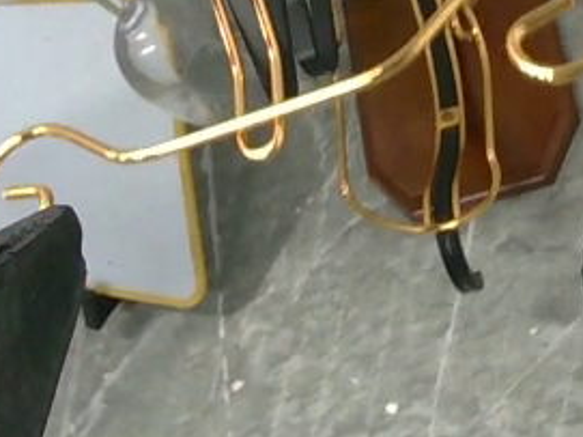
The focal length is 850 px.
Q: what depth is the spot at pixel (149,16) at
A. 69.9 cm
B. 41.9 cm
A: B. 41.9 cm
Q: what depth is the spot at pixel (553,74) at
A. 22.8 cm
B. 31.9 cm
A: A. 22.8 cm
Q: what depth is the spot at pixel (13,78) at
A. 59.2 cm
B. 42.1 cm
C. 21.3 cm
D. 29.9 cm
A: A. 59.2 cm
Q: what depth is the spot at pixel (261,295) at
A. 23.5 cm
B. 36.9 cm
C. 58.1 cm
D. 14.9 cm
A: C. 58.1 cm
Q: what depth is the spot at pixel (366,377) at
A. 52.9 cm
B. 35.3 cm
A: A. 52.9 cm
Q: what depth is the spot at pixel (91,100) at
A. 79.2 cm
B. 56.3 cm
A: B. 56.3 cm
